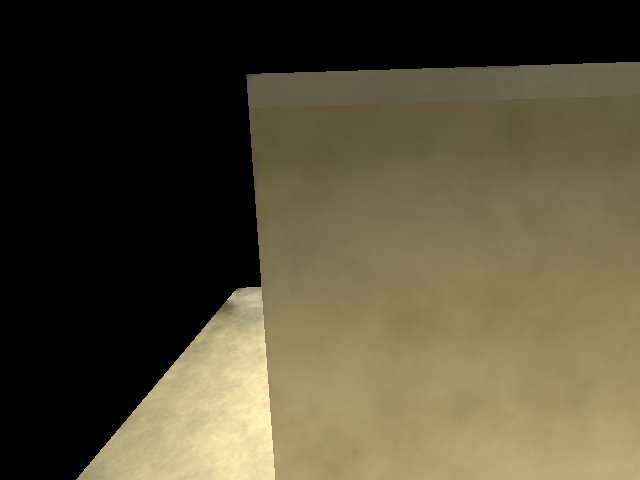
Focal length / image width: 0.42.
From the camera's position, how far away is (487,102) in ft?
2.968

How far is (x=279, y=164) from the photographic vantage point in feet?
3.017

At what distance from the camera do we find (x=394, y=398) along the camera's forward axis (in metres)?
1.057

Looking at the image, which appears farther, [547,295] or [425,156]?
[547,295]

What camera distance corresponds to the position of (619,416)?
109.0 centimetres

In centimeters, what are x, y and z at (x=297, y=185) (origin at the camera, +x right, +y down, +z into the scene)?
(-7.4, -18.0, 93.1)

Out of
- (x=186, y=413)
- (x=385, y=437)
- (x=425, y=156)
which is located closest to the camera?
(x=425, y=156)

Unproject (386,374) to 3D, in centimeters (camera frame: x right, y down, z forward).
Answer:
(24.6, 49.7, 104.2)

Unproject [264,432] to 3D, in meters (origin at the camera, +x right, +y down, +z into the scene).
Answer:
(-0.520, 1.805, 2.645)

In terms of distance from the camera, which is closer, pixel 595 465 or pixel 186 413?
pixel 595 465

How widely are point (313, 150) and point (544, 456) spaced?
4.824 feet

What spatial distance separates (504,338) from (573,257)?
370 millimetres

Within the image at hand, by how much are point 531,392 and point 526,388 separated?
0.089ft

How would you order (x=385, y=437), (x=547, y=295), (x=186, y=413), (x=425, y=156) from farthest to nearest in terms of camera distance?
1. (x=186, y=413)
2. (x=385, y=437)
3. (x=547, y=295)
4. (x=425, y=156)

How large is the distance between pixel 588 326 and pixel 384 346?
2.460 feet

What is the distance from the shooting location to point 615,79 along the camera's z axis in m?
0.903

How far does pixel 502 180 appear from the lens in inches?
37.14

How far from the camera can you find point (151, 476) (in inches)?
89.02

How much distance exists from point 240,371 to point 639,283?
369.7cm

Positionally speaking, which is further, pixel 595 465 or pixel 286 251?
pixel 595 465

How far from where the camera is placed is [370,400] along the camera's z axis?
105.6 centimetres

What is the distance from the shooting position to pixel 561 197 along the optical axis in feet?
3.137

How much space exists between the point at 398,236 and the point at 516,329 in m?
0.563
